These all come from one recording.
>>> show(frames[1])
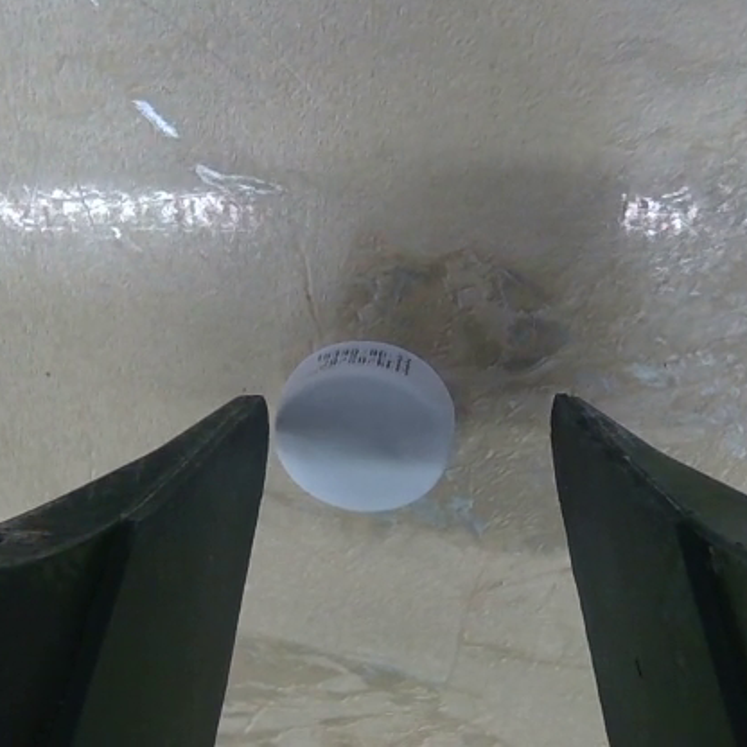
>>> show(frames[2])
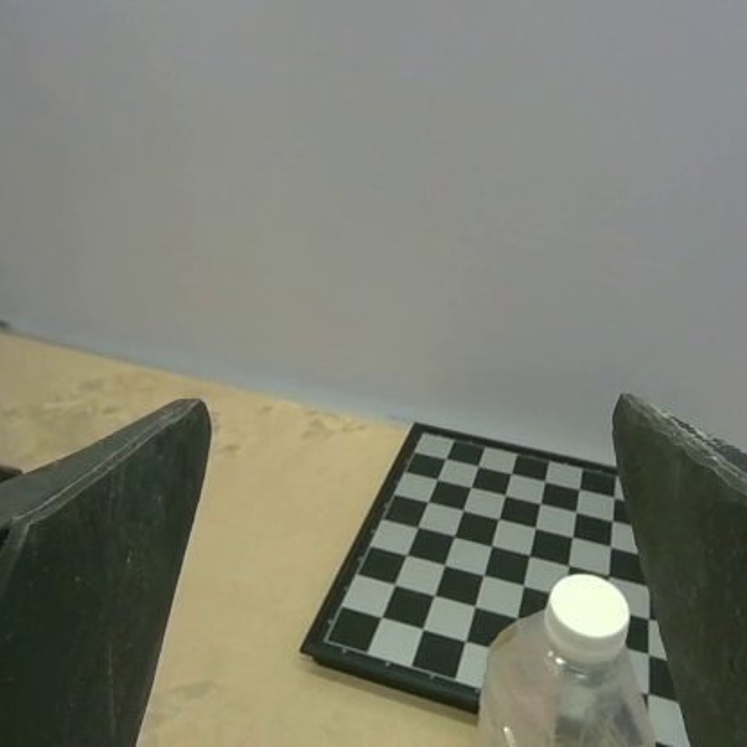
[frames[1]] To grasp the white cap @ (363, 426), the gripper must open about 39 mm.
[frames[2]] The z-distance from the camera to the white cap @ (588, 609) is 341 mm.
